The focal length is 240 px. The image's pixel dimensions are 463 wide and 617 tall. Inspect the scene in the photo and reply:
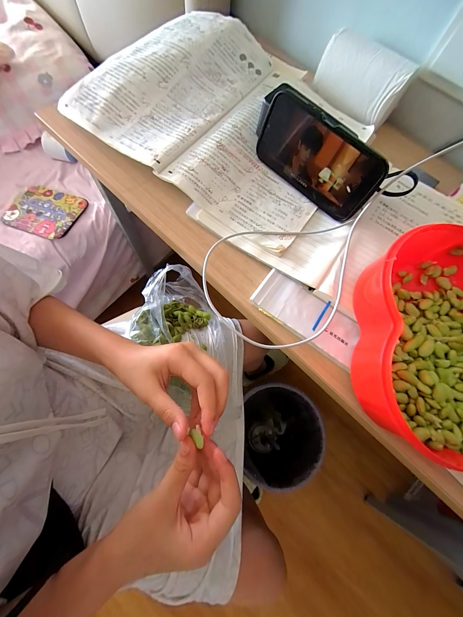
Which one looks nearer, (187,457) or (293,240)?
(187,457)

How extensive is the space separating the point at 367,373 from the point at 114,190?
39.8 cm

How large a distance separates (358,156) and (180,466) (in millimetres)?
364

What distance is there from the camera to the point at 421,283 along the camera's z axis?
0.284 m

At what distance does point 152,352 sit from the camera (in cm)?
24.0

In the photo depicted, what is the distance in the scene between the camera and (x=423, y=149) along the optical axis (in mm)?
411

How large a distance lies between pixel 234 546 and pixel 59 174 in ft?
3.014

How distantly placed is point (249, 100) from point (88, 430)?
571 mm

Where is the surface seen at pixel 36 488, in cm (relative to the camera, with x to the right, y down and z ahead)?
(-22.7, 20.9, 27.7)

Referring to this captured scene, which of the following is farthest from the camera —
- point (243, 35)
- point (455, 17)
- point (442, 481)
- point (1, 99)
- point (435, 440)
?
point (1, 99)

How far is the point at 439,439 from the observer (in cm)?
22.1

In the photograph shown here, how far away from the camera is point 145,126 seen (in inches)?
13.36

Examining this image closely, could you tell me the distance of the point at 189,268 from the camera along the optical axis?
0.460 metres

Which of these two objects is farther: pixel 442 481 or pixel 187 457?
pixel 442 481

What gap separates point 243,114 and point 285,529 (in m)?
1.195

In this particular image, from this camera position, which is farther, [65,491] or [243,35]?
[243,35]

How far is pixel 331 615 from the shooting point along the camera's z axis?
0.731 metres

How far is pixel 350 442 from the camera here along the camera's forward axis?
916mm

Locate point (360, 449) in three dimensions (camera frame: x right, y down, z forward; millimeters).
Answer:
(486, 533, 900)

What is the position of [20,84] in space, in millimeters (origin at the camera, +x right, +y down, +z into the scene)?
(-549, -584, 621)

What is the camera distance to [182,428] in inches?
7.78

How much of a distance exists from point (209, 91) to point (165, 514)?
52.0 cm

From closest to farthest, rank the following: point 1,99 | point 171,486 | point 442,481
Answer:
point 171,486, point 442,481, point 1,99
